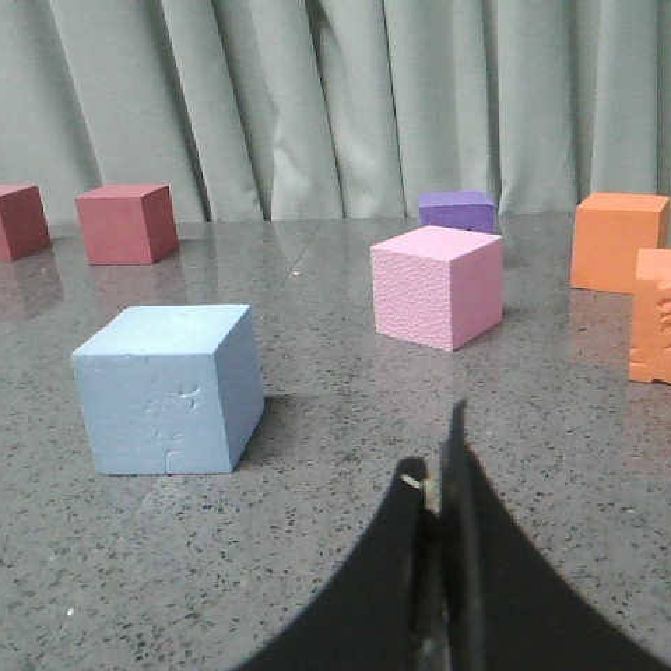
Q1. If a depth map placed the resting block seen at x=168, y=376 at the distance where the purple cube seen at x=469, y=210 really is, would the mapped distance for the resting block seen at x=168, y=376 be too high or too low?
A1. too high

Q2. If the photo is flipped horizontally, on which side of the resting block seen at x=168, y=376 would the purple cube seen at x=469, y=210 appear: left or right?
A2. left

Q3. If the arm picks up objects in order from the right of the image to the left, which does it grab first, the purple cube seen at x=469, y=210 or the resting block seen at x=168, y=376?
A3. the purple cube

